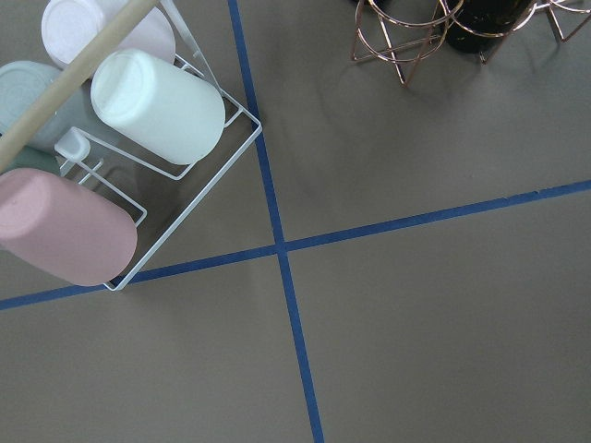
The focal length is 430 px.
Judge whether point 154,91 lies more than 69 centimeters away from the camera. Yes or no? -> no
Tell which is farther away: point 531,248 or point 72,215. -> point 531,248
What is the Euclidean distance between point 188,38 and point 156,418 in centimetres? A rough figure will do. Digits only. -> 35
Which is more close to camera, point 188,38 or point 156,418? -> point 188,38
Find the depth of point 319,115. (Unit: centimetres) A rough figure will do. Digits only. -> 45
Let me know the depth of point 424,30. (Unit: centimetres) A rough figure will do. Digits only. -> 46
